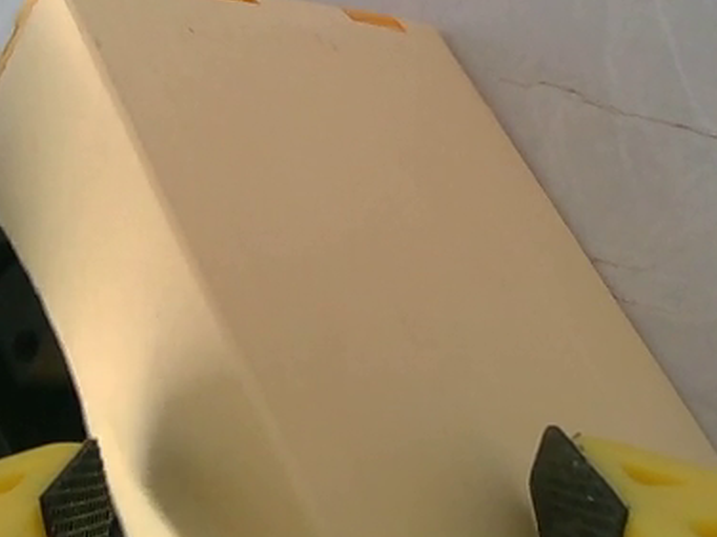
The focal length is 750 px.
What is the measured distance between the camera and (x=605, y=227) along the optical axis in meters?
0.16

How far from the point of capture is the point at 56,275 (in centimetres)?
11.1

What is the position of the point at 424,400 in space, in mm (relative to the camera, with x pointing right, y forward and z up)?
(9, 102, -17)

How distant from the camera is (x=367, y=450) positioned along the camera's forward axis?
9.1 cm

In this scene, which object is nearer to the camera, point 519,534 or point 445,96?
point 519,534

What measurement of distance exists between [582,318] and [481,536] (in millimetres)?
60

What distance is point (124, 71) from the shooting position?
9.8 centimetres

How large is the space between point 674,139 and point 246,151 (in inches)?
3.51

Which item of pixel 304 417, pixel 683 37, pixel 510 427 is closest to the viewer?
pixel 304 417

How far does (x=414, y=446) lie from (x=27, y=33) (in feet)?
0.26

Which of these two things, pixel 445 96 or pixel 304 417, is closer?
pixel 304 417

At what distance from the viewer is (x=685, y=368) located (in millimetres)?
153

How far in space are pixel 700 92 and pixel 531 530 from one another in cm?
9.1

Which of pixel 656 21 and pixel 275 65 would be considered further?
pixel 656 21

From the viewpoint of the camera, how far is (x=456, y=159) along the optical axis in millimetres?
145

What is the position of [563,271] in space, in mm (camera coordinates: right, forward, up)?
(40, 150, 0)

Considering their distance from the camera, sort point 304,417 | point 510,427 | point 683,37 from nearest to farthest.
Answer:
1. point 304,417
2. point 510,427
3. point 683,37

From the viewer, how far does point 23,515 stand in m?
0.07

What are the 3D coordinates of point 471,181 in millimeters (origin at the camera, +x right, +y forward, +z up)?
(22, 145, 17)

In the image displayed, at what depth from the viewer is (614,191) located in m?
0.16

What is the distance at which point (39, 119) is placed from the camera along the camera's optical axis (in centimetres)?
10.8

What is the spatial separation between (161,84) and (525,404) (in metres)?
0.07
